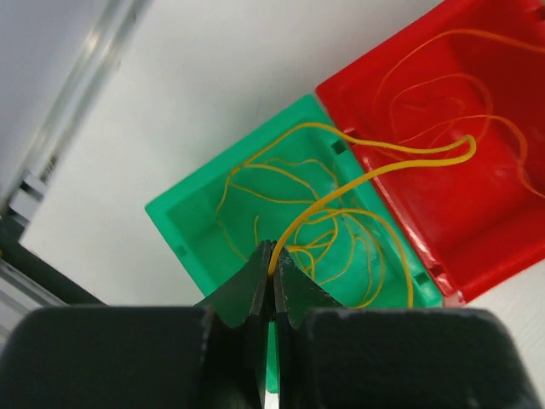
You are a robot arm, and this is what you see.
Operator: What is the depth value of the green bin at 195,231? Round it.
Robot: The estimated depth of the green bin at 195,231 from the camera is 23 centimetres.
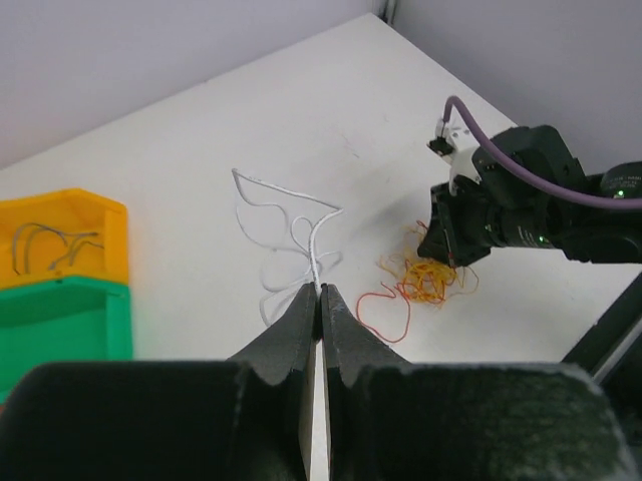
Operator: What is the depth value of the orange bin at 112,246? Round it.
Robot: The estimated depth of the orange bin at 112,246 from the camera is 49 centimetres.
